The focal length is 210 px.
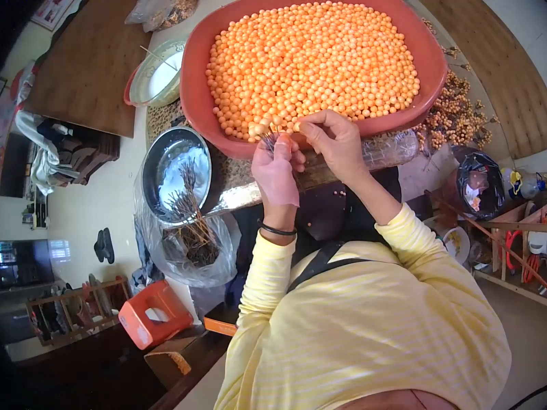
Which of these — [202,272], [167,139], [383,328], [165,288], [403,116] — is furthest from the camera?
[165,288]

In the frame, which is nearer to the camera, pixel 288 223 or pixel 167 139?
pixel 288 223

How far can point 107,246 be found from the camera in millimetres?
1185

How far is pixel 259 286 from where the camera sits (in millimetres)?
329

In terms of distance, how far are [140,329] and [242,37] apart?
1.16 metres

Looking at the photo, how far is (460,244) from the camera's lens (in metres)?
0.58

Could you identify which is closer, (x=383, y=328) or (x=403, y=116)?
(x=383, y=328)

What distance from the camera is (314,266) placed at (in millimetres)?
345

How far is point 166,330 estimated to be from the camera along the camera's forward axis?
32.60 inches

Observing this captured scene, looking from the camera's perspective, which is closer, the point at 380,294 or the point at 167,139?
the point at 380,294

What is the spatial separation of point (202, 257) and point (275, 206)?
0.71 m

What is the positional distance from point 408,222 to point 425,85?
26.8 centimetres

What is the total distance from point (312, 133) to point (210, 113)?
0.699 feet

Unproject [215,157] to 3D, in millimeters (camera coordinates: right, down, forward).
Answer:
(-120, -97, 417)

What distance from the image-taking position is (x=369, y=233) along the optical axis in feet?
1.43

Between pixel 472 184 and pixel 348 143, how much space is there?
2.163ft

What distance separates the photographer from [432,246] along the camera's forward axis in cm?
27.2

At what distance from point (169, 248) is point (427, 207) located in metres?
1.07

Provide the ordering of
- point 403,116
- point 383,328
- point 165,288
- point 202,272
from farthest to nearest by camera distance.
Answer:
point 165,288, point 202,272, point 403,116, point 383,328

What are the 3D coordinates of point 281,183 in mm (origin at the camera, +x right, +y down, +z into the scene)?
(10, -29, 288)

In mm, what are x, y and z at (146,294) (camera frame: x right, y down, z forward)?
(-668, 454, 875)

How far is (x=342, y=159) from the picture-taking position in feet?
0.91

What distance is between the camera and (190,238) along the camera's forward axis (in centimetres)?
88.2
